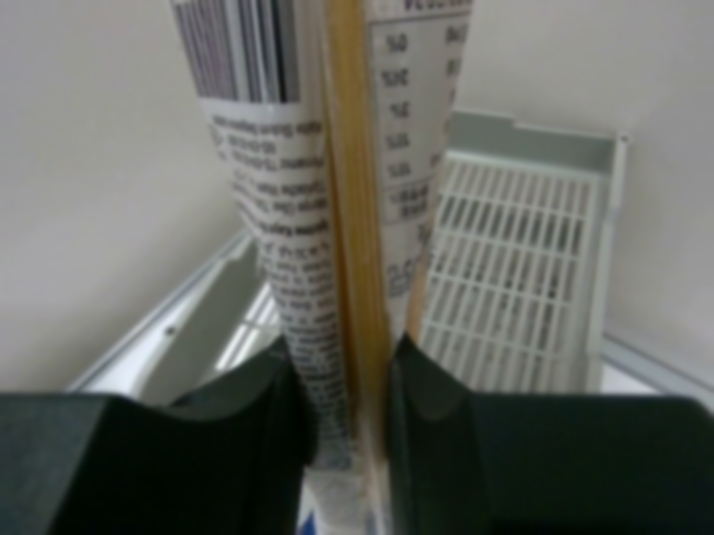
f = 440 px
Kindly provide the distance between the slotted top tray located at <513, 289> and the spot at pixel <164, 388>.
Around 24 centimeters
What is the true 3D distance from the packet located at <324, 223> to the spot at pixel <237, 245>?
Around 64 centimeters
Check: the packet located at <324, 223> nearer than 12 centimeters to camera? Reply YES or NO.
YES
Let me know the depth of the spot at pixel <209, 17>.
Around 6 centimeters
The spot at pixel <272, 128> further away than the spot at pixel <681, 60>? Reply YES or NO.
NO
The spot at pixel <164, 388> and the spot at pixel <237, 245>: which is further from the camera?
The spot at pixel <237, 245>
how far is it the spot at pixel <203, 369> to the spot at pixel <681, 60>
Around 36 centimeters
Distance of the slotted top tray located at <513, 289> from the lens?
Around 30 centimeters
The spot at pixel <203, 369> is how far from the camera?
Around 30 centimeters
